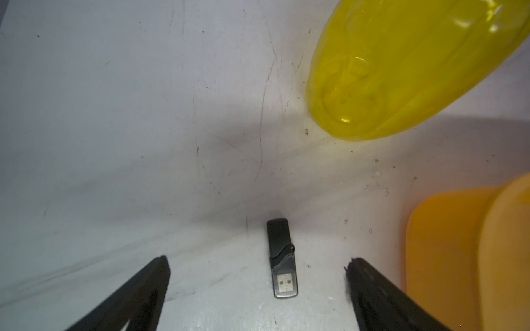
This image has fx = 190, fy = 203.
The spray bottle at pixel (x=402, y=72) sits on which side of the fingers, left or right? Easy: right.
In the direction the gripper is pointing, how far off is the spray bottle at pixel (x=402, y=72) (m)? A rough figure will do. Roughly 0.04m.
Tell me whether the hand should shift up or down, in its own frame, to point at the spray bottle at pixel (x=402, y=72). The gripper should go up.
